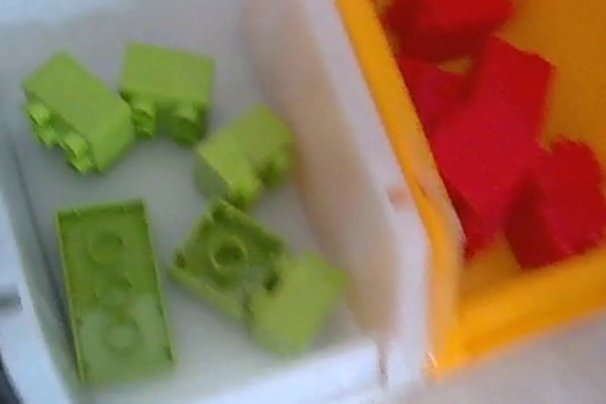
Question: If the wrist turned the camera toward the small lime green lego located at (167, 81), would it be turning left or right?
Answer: left

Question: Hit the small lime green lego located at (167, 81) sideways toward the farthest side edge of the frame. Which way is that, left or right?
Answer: right

